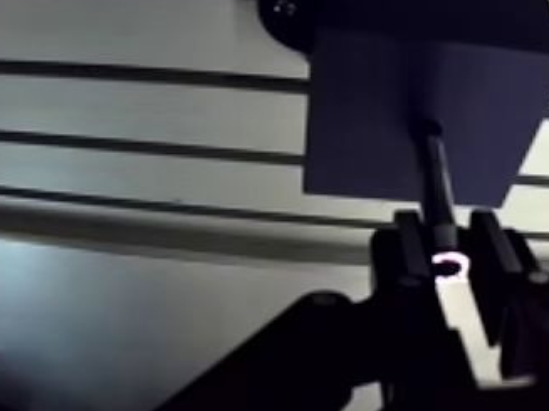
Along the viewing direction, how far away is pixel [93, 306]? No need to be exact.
45 centimetres
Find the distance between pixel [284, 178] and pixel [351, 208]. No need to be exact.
4 centimetres
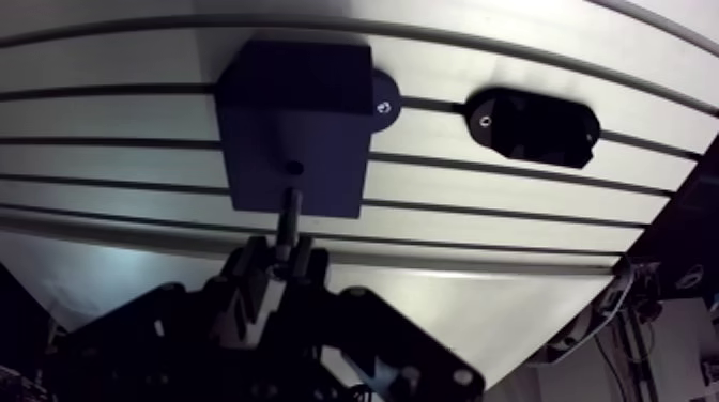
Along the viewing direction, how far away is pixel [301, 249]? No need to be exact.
16 centimetres
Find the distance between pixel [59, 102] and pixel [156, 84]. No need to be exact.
9 centimetres
